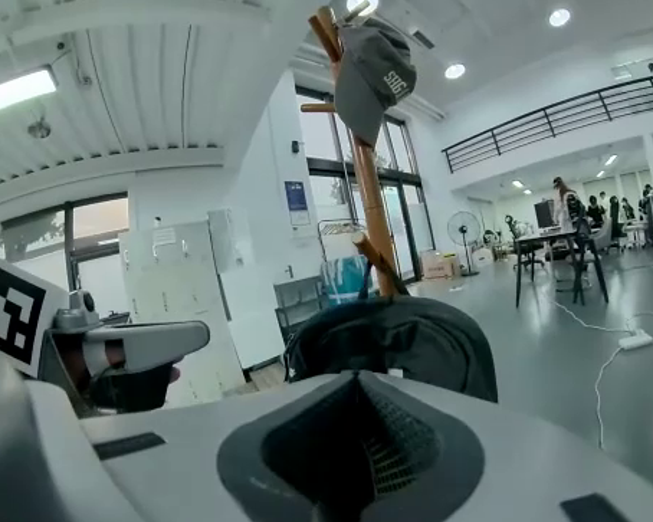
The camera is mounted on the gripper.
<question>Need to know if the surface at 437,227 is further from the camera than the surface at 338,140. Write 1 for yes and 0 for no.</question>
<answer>1</answer>
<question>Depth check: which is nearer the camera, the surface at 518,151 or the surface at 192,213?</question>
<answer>The surface at 192,213</answer>
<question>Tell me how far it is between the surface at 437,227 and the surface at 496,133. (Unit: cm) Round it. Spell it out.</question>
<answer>Two hundred ninety-seven centimetres</answer>
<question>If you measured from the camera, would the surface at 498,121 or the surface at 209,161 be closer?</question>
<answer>The surface at 209,161</answer>
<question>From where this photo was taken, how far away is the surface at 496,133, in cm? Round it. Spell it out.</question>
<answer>Four hundred three centimetres</answer>
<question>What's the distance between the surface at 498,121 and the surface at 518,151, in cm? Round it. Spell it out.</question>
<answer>Ninety-six centimetres</answer>
